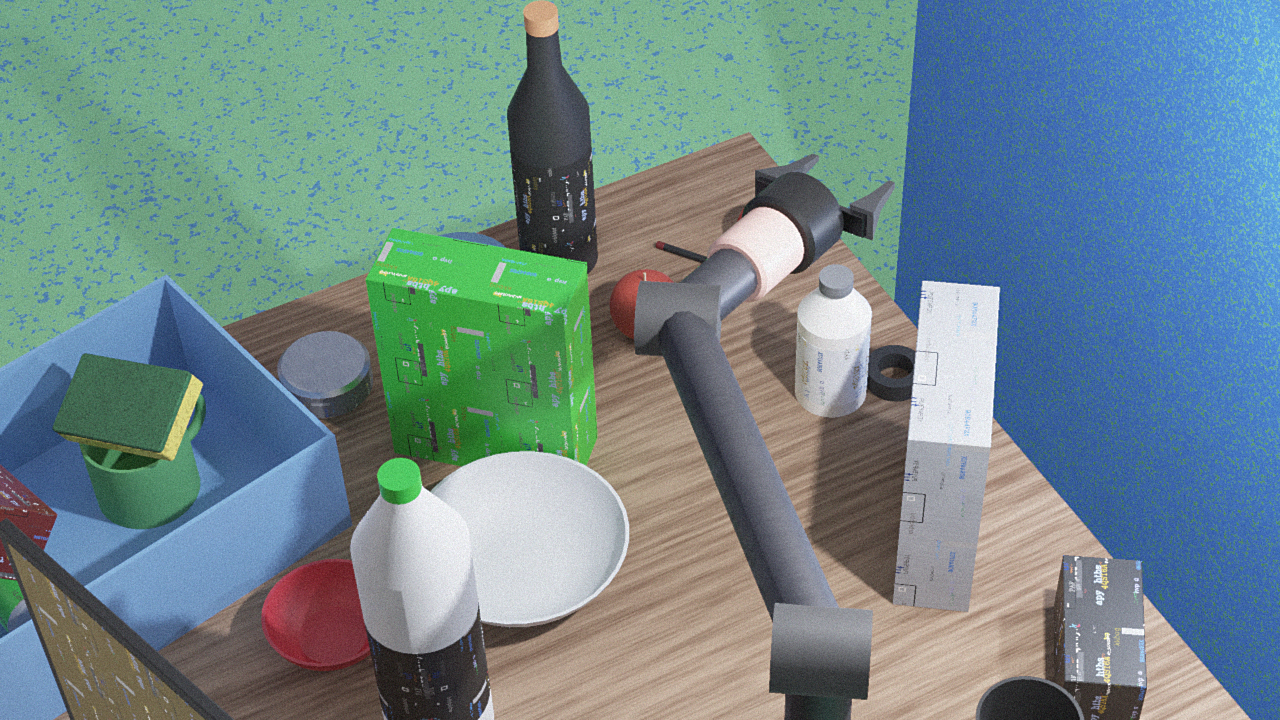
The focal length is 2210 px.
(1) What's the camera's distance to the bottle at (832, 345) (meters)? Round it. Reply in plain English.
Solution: The camera is 1.9 metres from the bottle at (832, 345).
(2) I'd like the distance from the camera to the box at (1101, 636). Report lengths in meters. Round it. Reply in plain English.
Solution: Approximately 1.7 metres.
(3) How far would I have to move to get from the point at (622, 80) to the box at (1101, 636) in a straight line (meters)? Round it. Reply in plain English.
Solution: 1.8 metres or so.
